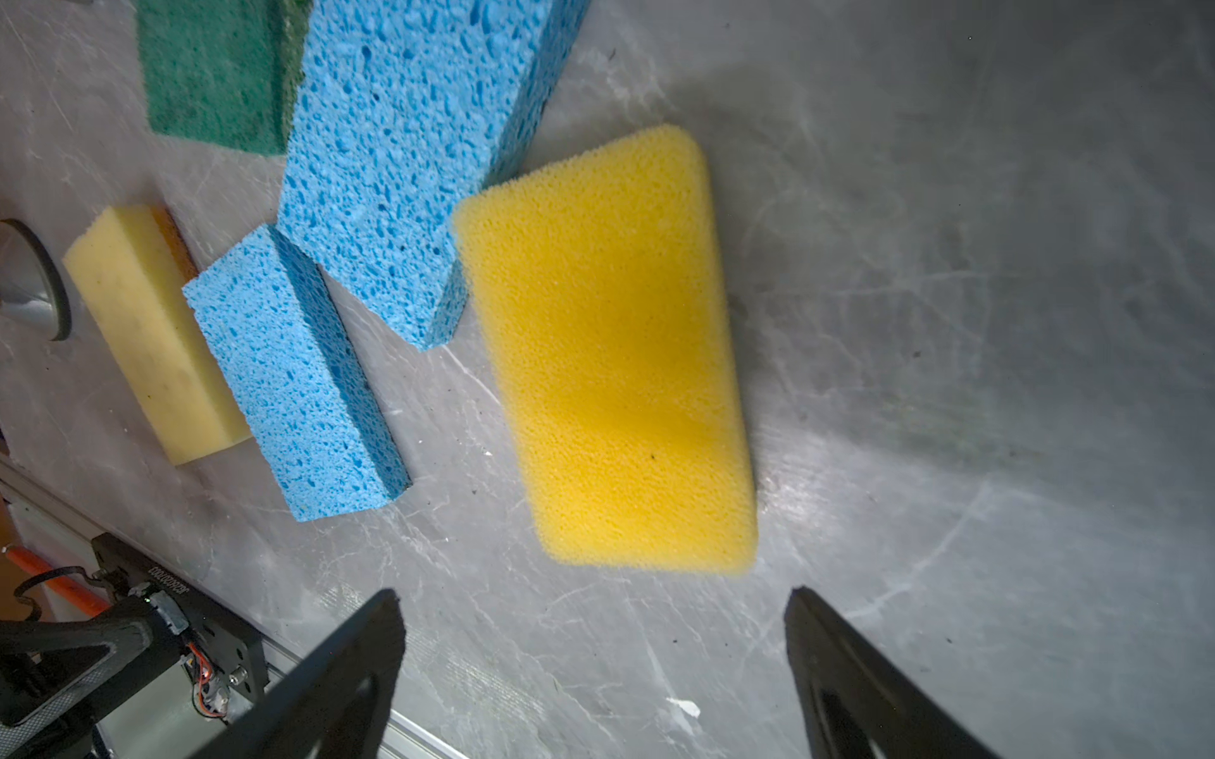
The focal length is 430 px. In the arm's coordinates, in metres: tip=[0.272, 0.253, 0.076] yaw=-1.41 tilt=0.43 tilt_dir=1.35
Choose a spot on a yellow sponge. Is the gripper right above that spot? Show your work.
Yellow sponge: at (588, 243)
Spot straight below the gripper: (635, 514)
Error right in the picture ~ -0.015 m
Error up in the picture ~ 0.071 m
Picture right, in the arm's axes = (cos(yaw), sin(yaw)) = (cos(-1.41), sin(-1.41)) = (0.160, -0.987)
Picture up, in the arm's axes = (-sin(yaw), cos(yaw)) = (0.987, 0.160)
Move = error right * picture right + error up * picture up = -0.015 * (0.160, -0.987) + 0.071 * (0.987, 0.160) = (0.068, 0.026) m
Goal = tip + move = (0.272, 0.253) + (0.068, 0.026) = (0.340, 0.279) m
Length of the move = sqrt(0.068**2 + 0.026**2) = 0.073 m
Lined up (within 0.02 m)? 0.073 >= 0.02, so no
